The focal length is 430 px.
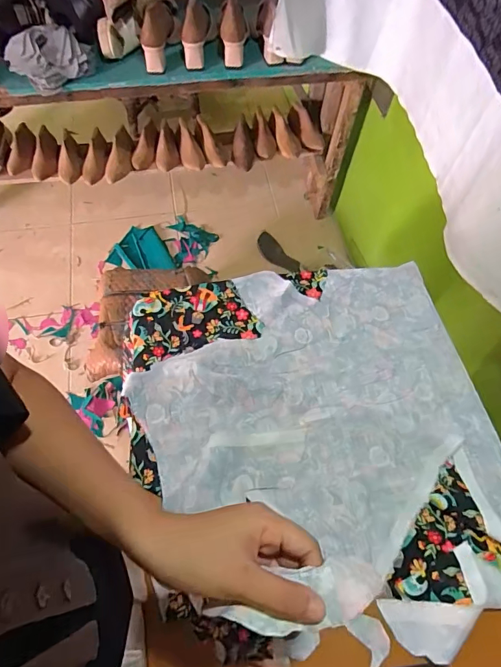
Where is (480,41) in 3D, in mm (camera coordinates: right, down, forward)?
(417, -529, 794)

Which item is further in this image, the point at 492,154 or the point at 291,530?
the point at 492,154

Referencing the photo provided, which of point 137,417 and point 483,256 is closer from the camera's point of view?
point 137,417

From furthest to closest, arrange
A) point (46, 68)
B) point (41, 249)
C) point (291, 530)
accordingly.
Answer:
point (41, 249)
point (46, 68)
point (291, 530)

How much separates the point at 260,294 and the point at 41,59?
0.849 meters

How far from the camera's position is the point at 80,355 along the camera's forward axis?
134.8 cm

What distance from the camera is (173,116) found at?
179.0cm

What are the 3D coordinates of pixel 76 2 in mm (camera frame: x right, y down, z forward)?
(-425, -805, 1038)

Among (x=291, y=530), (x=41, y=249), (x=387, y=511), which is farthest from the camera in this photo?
(x=41, y=249)

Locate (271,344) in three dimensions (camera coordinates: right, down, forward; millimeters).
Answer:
(31, 16, 631)

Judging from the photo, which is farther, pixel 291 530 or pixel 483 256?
pixel 483 256

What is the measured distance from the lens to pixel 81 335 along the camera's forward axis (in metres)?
1.384

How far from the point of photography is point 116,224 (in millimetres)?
1605

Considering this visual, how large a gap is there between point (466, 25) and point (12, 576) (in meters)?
1.092

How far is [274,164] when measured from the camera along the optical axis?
171.0 cm

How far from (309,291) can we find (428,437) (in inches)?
10.83

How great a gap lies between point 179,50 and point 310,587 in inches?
51.16

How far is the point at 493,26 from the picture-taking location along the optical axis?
75.9cm

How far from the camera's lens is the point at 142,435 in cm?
55.5

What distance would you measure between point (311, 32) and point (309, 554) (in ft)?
3.897

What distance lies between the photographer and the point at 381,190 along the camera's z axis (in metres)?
1.379

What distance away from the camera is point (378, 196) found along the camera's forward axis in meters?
1.397

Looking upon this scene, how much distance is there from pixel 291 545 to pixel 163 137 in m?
1.464
